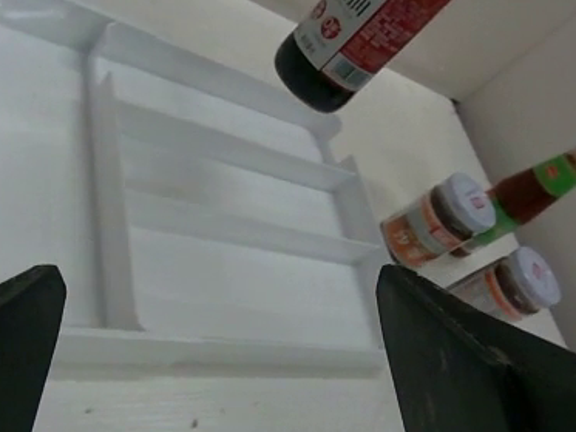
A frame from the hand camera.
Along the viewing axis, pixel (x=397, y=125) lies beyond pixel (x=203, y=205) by 36.4 cm.
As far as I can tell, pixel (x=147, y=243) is 41.8 cm from the camera.
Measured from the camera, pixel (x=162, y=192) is 45.5 cm away.
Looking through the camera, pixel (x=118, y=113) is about 41.1 cm away.
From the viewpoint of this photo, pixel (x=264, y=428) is 40.6 cm away.
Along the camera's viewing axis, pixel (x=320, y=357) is 45.0 cm out.
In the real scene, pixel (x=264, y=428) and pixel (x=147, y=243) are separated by 15.0 cm, point to point.
